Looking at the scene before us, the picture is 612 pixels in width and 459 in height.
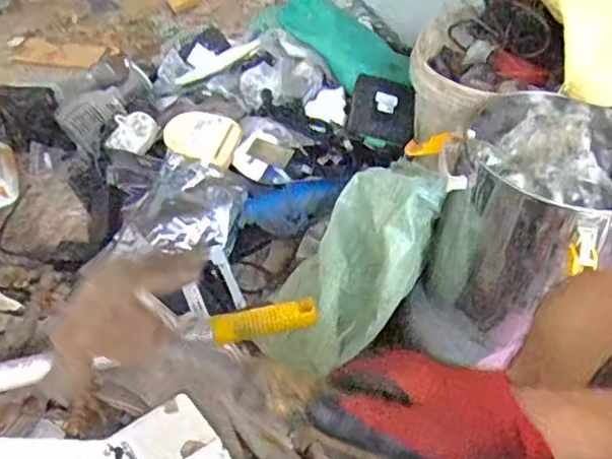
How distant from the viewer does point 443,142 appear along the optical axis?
0.952m

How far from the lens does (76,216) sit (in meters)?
1.275

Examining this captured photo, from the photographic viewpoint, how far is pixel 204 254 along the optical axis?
3.652 ft

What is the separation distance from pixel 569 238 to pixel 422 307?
0.262 meters

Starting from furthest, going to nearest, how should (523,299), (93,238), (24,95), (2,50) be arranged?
(2,50) > (24,95) > (93,238) > (523,299)

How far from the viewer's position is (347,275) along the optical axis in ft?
3.199

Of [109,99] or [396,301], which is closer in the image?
[396,301]

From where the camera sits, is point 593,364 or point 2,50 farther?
point 2,50

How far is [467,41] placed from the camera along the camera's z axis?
3.824 ft

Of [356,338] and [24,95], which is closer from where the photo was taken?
[356,338]

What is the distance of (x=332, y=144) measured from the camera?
1.253 m

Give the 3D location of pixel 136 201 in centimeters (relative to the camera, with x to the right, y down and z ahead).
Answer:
(-33.5, -5.5, 124.3)

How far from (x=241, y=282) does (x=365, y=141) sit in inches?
14.69

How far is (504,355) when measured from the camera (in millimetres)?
949

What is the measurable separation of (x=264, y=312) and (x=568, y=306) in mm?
275

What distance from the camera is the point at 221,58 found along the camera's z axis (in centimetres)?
149.3

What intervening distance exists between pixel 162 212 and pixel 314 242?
0.284 metres

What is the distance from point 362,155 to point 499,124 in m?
0.290

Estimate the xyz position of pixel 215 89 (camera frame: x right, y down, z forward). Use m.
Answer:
(-0.197, -0.304, 1.371)

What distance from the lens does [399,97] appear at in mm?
1240

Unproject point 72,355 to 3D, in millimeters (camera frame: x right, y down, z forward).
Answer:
(-129, 70, 347)

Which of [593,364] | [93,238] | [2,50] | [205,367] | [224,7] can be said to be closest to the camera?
[205,367]

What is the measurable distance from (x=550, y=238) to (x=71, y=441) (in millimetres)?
623
